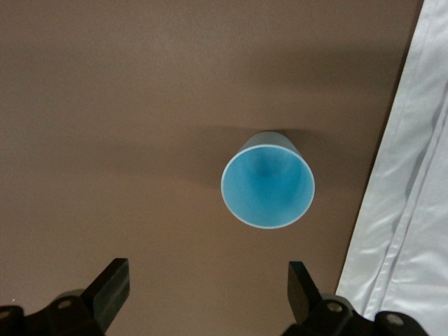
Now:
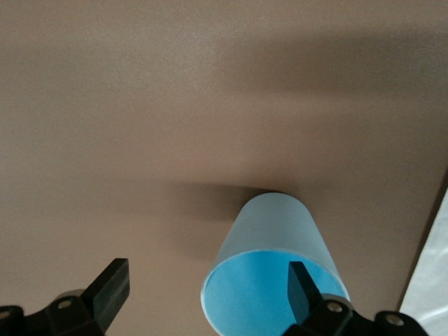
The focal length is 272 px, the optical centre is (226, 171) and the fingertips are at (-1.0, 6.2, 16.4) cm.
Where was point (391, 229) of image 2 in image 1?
[350, 158]
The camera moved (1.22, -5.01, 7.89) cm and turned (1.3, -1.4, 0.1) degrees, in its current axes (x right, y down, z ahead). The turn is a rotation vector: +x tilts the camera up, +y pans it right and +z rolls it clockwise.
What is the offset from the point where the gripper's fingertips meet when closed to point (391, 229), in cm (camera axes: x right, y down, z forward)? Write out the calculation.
In image 1: (350, 158)
Lens distortion: small
Without the rotation = (350, 158) rotated by (-1.3, 1.4, -0.1) degrees = (358, 164)
Disparity in y = 164 − 229 = -65 px
Pixels from centre = 164 − 171 = -7 px
Depth = (focal length × move down − pixels from centre × move ahead) / disparity = (272 × (-5.01) − (-7) × 7.89) / (-65) = (-1362.72 − (-55.23)) / (-65) = -1307.49 / (-65) = 20.1 cm
Right of the camera ≈ 12.4 cm
Down from the camera ≈ 4.4 cm
Offset = (right, down, depth) − fingertips = (12.4, 4.4, 20.1) − (-1.0, 6.2, 16.4) = (13.4, -1.8, 3.7) cm
Between the fingers? no
